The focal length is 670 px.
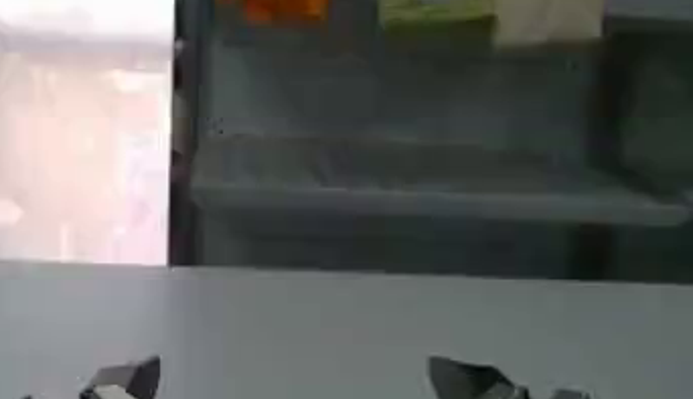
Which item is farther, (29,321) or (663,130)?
(663,130)

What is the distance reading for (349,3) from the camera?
114.2 cm

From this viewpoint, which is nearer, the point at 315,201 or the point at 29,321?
the point at 29,321

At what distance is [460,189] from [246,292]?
0.76 metres

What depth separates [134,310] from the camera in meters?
0.51

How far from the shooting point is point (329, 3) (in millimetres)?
1095

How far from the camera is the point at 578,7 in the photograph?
3.819 ft

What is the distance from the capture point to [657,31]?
1.44 meters

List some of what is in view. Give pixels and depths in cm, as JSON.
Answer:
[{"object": "shelves", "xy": [458, 189], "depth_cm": 125.8}]

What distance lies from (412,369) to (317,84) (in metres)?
1.09

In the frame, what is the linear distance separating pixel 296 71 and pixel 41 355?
1127 mm

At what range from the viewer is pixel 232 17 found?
1418 millimetres

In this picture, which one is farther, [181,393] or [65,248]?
[65,248]

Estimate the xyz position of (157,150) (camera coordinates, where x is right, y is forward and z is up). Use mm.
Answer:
(-486, 1662, 124)

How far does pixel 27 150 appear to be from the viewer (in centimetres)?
163.4

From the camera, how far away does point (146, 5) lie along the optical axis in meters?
1.57

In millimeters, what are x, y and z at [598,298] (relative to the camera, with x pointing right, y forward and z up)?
(227, 645, -91)

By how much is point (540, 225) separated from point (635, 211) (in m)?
0.36
